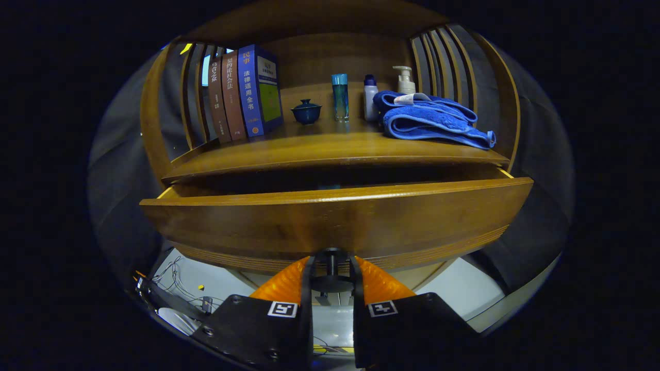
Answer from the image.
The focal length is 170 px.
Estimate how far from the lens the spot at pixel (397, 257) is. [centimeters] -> Somewhere near 13.4 cm.
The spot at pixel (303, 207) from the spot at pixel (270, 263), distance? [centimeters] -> Somewhere around 8.2 cm.
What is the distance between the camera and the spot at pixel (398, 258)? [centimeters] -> Maybe 13.3 cm.
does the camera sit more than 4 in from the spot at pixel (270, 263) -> Yes.
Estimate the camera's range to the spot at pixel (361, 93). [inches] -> I'd estimate 15.5 in.
